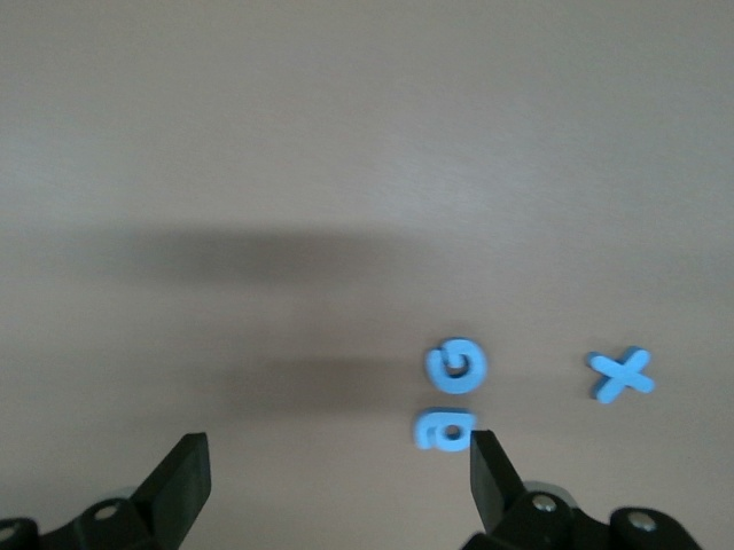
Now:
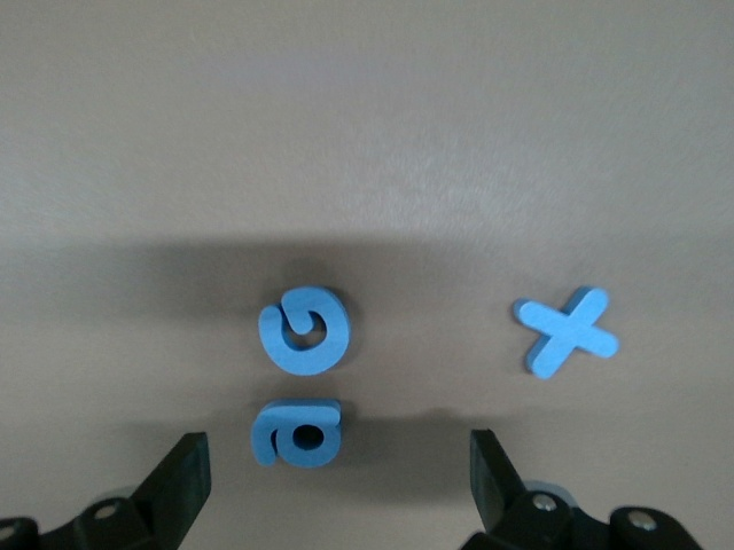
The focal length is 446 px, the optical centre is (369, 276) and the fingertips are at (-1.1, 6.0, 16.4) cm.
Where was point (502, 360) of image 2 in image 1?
[578, 389]
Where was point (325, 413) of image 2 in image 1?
[465, 418]
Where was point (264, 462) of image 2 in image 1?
[422, 445]
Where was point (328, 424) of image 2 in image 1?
[466, 425]
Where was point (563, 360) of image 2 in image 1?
[618, 393]
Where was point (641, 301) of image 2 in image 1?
[670, 358]
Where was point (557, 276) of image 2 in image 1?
[616, 338]
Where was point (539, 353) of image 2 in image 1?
[602, 387]
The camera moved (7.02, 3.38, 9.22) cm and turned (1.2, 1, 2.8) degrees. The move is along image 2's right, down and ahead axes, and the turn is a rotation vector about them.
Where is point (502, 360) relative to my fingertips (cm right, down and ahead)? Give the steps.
Match in image 1: (578, 389)
Lens distortion: small
Without the rotation = (578, 389) rotated by (-1.2, -1, -2.8) degrees = (575, 388)
Disparity in x = 575 - 502 = 73 px
Pixels from centre = 575 - 369 = 206 px
Depth = (focal length * move right - pixels from centre * move ahead) / disparity = (446 * 7.02 - 206 * 9.22) / 73 = (3130.92 - 1899.32) / 73 = 1231.6 / 73 = 16.9 cm
Right of the camera = (x - centre x) * depth / focal length = (502 - 369) * 16.9 / 446 = 5.0 cm
Down from the camera = (y - centre y) * depth / focal length = (360 - 276) * 16.9 / 446 = 3.2 cm
Offset = (right, down, depth) - fingertips = (5.0, 3.2, 16.9) - (-1.1, 6.0, 16.4) = (6.1, -2.8, 0.5) cm
Between the fingers? no
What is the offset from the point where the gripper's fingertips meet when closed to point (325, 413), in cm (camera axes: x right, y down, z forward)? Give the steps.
Match in image 1: (465, 418)
Lens distortion: small
Without the rotation = (465, 418) rotated by (-1.2, -1, -2.8) degrees = (465, 423)
Disparity in x = 465 - 325 = 140 px
Pixels from centre = 465 - 369 = 96 px
Depth = (focal length * move right - pixels from centre * move ahead) / disparity = (446 * 7.02 - 96 * 9.22) / 140 = (3130.92 - 885.12) / 140 = 2245.8 / 140 = 16.0 cm
Right of the camera = (x - centre x) * depth / focal length = (325 - 369) * 16.0 / 446 = -1.6 cm
Down from the camera = (y - centre y) * depth / focal length = (413 - 276) * 16.0 / 446 = 4.9 cm
Offset = (right, down, depth) - fingertips = (-1.6, 4.9, 16.0) - (-1.1, 6.0, 16.4) = (-0.5, -1.1, -0.4) cm
Between the fingers? maybe
